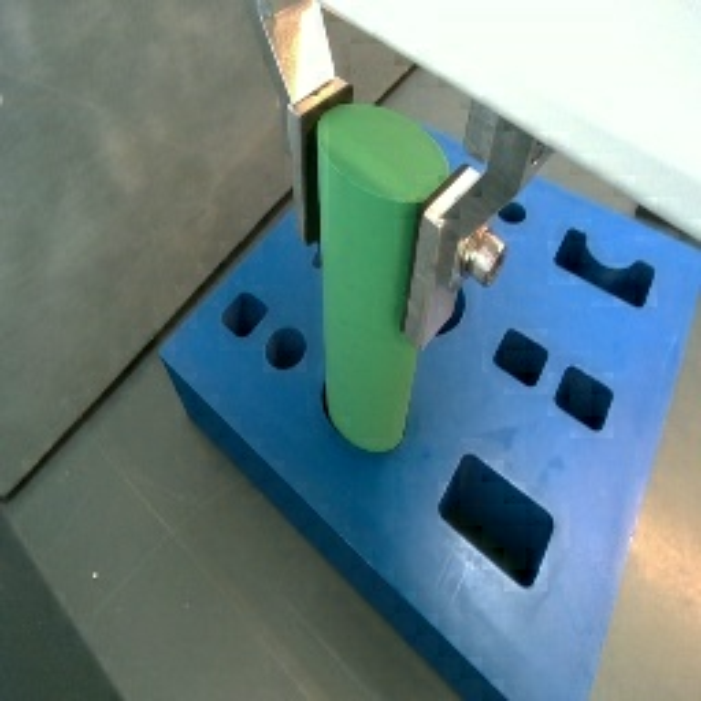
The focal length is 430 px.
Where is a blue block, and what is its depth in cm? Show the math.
Location: (494, 538)
Opposite edges: (166, 347), (647, 478)
Apparent span = √((647 - 166)² + (478 - 347)²) = 499 px
Physical span ≈ 24.7 cm
Distance = focal length × physical span / apparent span = 430 × 24.7 / 499 = 21.3 cm
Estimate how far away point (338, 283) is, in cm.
14.7
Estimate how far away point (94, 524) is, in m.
0.249
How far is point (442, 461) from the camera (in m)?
0.201
